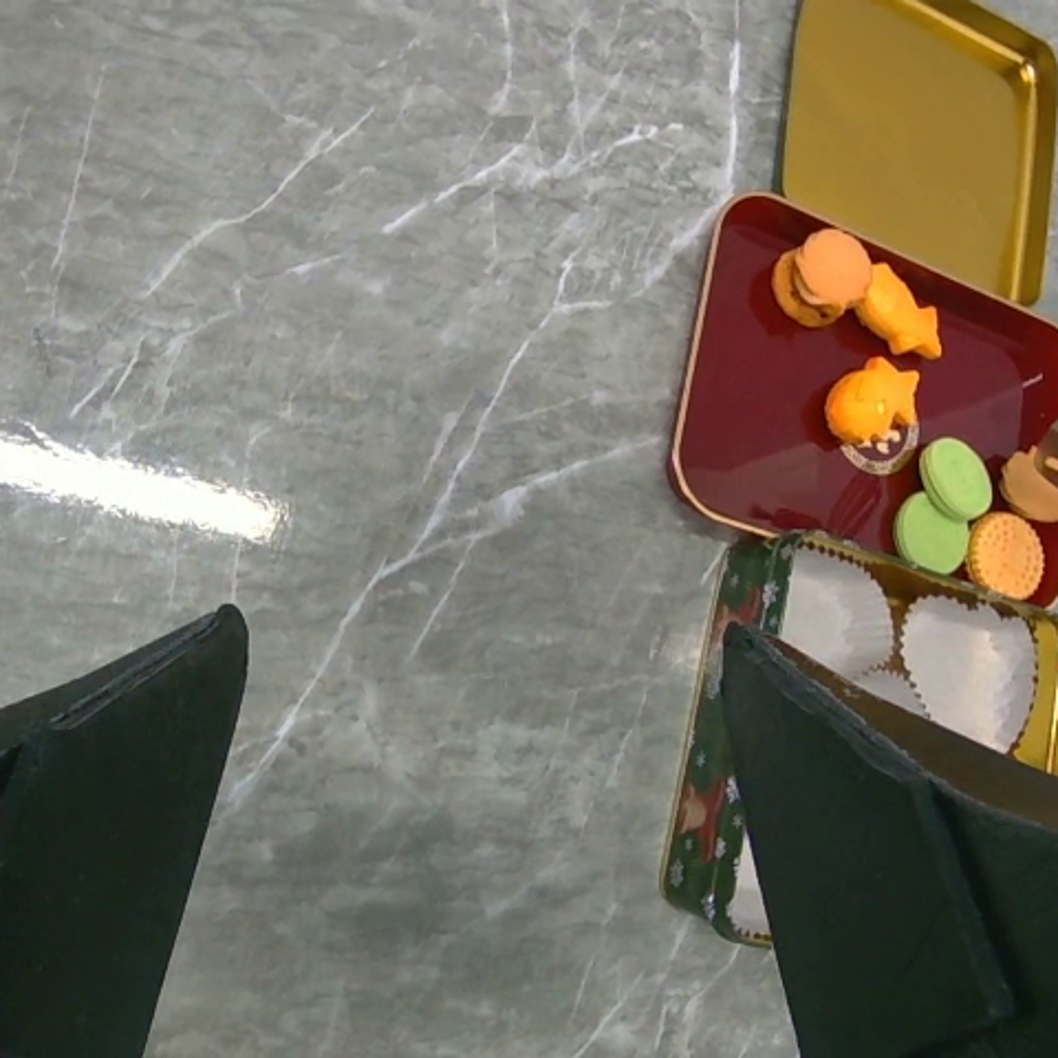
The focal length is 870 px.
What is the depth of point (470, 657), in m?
0.366
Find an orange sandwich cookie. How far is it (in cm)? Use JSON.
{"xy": [1006, 545], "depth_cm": 44.9}
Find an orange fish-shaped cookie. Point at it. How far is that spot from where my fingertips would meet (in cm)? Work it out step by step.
Where the fingertips would meet: pixel (480, 637), depth: about 14.9 cm
Orange fish-shaped cookie: pixel (873, 397), depth: about 42.4 cm
Ahead = object depth - fingertip depth = 42.4 - 14.9 = 27.5 cm
Right of the fingertips: about 18.3 cm
Down from the fingertips: about -8.5 cm
Straight-line distance = sqrt(ahead^2 + right^2 + down^2) = sqrt(27.5^2 + 18.3^2 + (-8.5)^2) = 34.1 cm
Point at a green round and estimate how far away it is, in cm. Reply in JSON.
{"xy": [931, 538], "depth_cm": 43.7}
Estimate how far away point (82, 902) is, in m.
0.095
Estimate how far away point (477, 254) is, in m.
0.389
